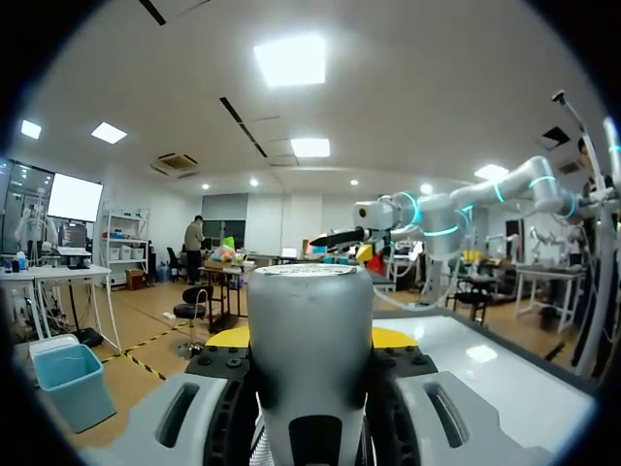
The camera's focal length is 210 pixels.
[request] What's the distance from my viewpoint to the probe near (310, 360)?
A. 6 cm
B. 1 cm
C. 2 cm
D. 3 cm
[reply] A
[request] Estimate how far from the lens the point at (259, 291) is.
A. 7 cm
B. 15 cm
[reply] A
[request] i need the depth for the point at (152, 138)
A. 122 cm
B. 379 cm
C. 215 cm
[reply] C
